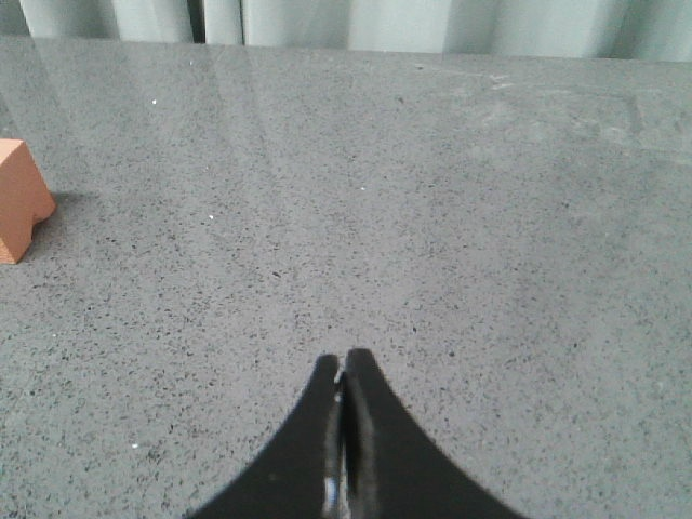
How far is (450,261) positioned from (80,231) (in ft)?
0.869

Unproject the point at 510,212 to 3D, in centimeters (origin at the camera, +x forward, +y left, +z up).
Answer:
(40.6, -12.8, 2.6)

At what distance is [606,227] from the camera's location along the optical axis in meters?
0.394

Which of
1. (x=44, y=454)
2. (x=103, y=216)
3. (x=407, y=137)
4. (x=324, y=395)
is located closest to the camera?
(x=324, y=395)

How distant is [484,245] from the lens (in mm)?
379

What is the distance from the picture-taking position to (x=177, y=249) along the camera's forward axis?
1.229 ft

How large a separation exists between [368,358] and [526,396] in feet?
0.706

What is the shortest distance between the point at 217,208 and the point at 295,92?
7.52 inches

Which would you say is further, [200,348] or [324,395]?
[200,348]

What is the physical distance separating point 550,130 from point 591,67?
151mm

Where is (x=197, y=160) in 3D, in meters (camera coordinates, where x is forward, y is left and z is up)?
(0.454, 0.123, 0.073)

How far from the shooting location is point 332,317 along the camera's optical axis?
330 millimetres

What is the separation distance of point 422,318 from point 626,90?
0.384 m

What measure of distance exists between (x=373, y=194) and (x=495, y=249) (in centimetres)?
10.4

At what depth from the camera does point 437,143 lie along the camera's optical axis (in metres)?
0.476

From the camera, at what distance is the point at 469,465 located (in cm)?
26.4

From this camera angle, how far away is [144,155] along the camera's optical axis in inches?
18.04

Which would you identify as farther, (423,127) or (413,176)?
(423,127)

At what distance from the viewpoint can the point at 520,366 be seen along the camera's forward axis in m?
0.306

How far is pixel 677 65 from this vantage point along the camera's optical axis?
23.25 inches

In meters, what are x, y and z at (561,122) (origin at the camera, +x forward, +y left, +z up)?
(0.502, -0.205, 0.116)

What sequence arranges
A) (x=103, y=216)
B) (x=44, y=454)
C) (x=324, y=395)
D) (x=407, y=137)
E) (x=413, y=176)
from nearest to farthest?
(x=324, y=395), (x=44, y=454), (x=103, y=216), (x=413, y=176), (x=407, y=137)

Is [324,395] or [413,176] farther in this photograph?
[413,176]
